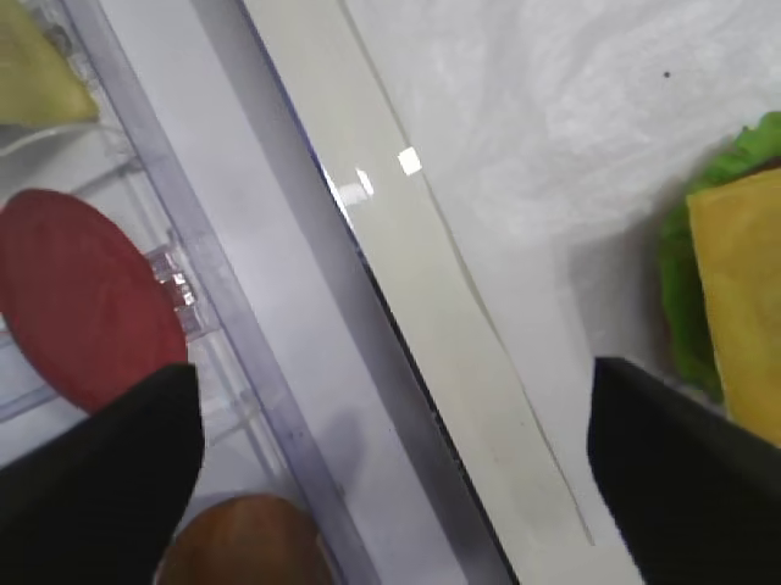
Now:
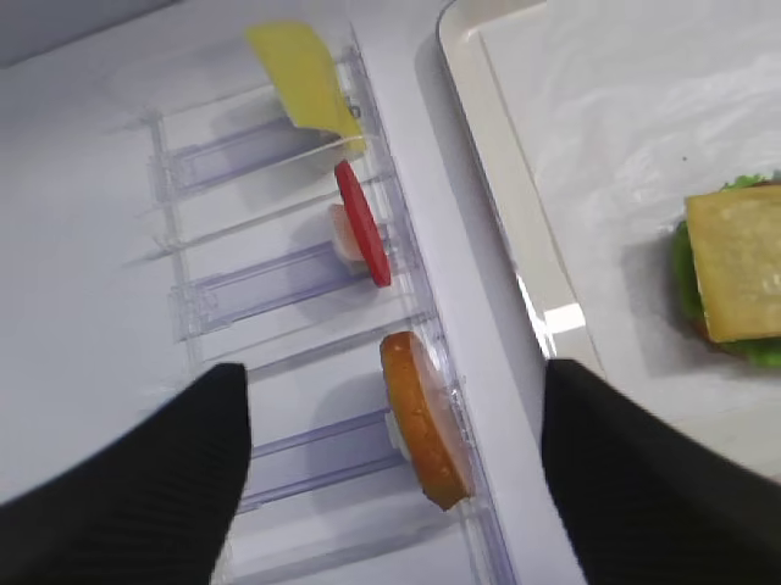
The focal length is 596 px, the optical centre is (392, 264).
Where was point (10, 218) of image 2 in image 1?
out of view
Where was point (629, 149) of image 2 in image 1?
[570, 62]
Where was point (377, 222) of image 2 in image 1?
[148, 250]
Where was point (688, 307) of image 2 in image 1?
[687, 362]
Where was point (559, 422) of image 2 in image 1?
on the gripper
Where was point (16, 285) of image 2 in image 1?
out of view
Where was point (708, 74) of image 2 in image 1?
out of view
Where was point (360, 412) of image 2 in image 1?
hidden
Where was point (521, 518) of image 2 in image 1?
out of view
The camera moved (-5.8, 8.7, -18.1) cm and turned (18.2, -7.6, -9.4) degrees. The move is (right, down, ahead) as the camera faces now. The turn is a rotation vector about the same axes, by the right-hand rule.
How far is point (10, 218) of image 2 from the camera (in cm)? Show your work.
Match in image 1: out of view, so can't triangulate
Depth: about 49.0 cm
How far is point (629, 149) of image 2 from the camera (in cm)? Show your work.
Match in image 1: (570, 62)
Lens distortion: small
Without the rotation = (570, 62) rotated by (-18.2, 7.6, 9.4) degrees = (665, 291)
Disparity in y = 291 - 149 = 142 px
Pixels from centre = 291 - 264 = 27 px
Depth = (focal length * move down - pixels from centre * move ahead) / disparity = (596 * 8.7 - 27 * (-18.1)) / 142 = (5185.2 - (-488.7)) / 142 = 5673.9 / 142 = 40.0 cm
